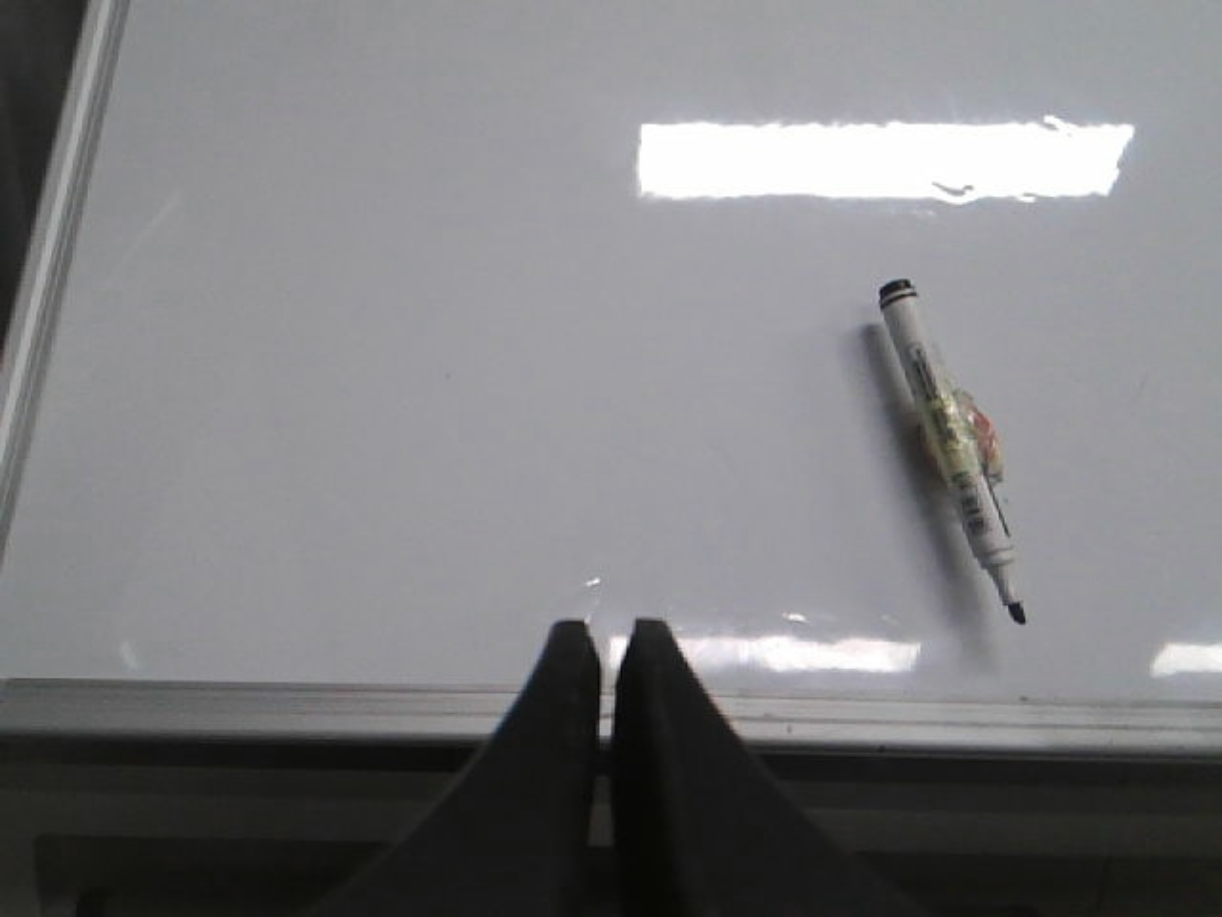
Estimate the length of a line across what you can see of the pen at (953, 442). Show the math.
Real size ≈ 13.7 cm
Edge pixels: (889, 284), (1024, 616)
Size in pixels = √((1024 − 889)² + (616 − 284)²) = 358 px
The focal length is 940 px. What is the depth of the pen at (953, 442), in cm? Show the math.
Distance = focal length × real size / size in pixels = 940 × 13.7 / 358 = 36.0 cm
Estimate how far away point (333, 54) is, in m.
0.426
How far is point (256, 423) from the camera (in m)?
0.364
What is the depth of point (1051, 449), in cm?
37.7
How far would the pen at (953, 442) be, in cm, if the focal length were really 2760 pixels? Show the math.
Distance = focal length × real size / size in pixels = 2760 × 13.7 / 358 = 105.6 cm
